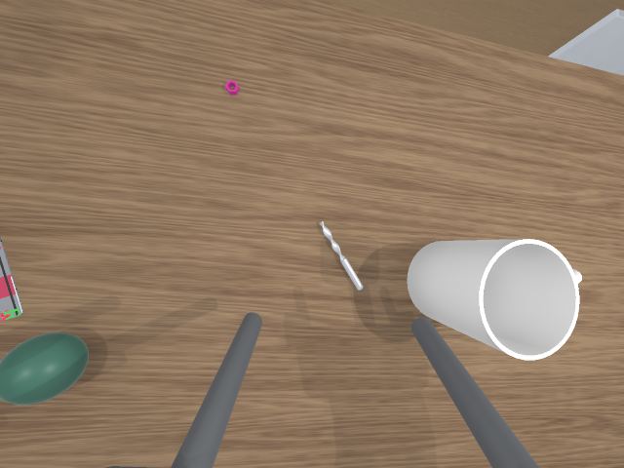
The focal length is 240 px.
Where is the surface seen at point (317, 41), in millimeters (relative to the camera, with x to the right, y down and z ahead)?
(5, -184, 225)

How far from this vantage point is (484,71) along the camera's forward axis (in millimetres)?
254

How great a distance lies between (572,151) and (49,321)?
0.531 meters

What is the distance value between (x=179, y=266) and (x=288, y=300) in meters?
0.096

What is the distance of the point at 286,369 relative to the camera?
20.7 cm

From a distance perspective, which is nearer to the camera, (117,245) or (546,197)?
(117,245)

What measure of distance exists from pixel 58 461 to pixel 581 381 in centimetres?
49.1

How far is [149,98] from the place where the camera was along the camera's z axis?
0.652ft

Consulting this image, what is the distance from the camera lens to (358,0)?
3.925ft

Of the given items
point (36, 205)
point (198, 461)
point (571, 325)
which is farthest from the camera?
point (36, 205)

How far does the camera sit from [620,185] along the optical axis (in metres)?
0.278

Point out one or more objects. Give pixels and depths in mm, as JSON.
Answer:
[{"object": "mug", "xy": [512, 292], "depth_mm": 204}, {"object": "nut", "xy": [232, 84], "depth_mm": 208}, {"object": "ball", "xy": [42, 368], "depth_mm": 146}]

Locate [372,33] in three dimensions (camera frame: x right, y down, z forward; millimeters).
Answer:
(61, -200, 235)

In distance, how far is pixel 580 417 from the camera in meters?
0.255

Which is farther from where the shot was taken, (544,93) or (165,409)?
(544,93)

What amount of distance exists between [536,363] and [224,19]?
458 millimetres

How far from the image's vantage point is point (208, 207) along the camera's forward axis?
20.3cm

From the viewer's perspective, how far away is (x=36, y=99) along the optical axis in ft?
0.608
